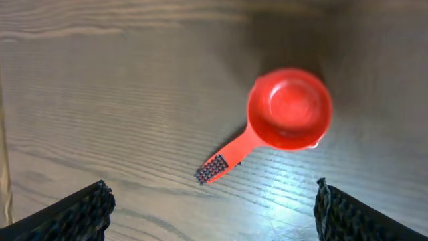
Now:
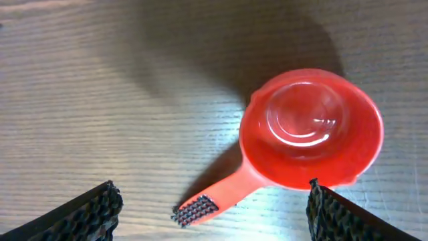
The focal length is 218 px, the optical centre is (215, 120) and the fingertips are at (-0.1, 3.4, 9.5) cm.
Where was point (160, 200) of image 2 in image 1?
[188, 162]
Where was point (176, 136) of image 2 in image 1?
[212, 109]
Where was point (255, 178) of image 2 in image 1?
[254, 138]
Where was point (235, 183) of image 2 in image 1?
[240, 142]
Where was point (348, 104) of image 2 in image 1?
[321, 102]
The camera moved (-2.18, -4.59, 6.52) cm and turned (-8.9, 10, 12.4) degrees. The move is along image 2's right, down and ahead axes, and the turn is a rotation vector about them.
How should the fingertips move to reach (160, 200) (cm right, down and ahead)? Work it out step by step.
In image 1: (188, 162)
Lens distortion: small
Corrected for the turn = (188, 162) rotated by (8.9, -10, -12.4) degrees = (156, 138)
Disparity in y = 138 − 200 = -62 px
Pixels from centre = 138 − 120 = 18 px
Depth = (focal length × move down − pixels from centre × move ahead) ÷ disparity = (218 × (-4.59) − 18 × 6.52) ÷ (-62) = (-1000.62 − 117.36) ÷ (-62) = -1117.98 ÷ (-62) = 18.0 cm
Right of the camera = (x − centre x) × depth ÷ focal length = (160 − 215) × 18.0 ÷ 218 = -4.5 cm
Down from the camera = (y − centre y) × depth ÷ focal length = (200 − 120) × 18.0 ÷ 218 = 6.6 cm
From the fingertips = (right, down, depth) − fingertips = (-4.5, 6.6, 18.0) − (-0.1, 3.4, 9.5) = (-4.4, 3.2, 8.5) cm
Between the fingers? no
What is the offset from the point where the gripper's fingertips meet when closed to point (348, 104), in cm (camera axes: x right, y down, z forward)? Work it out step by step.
In image 1: (321, 102)
Lens distortion: small
Corrected for the turn = (321, 102) rotated by (8.9, -10, -12.4) degrees = (270, 52)
Disparity in x = 270 − 348 = -78 px
Pixels from centre = 270 − 215 = 55 px
Depth = (focal length × move right − pixels from centre × move ahead) ÷ disparity = (218 × (-2.18) − 55 × 6.52) ÷ (-78) = (-475.24 − 358.6) ÷ (-78) = -833.84 ÷ (-78) = 10.7 cm
Right of the camera = (x − centre x) × depth ÷ focal length = (348 − 215) × 10.7 ÷ 218 = 6.5 cm
Down from the camera = (y − centre y) × depth ÷ focal length = (104 − 120) × 10.7 ÷ 218 = -0.8 cm
From the fingertips = (right, down, depth) − fingertips = (6.5, -0.8, 10.7) − (-0.1, 3.4, 9.5) = (6.6, -4.2, 1.2) cm
Between the fingers? no
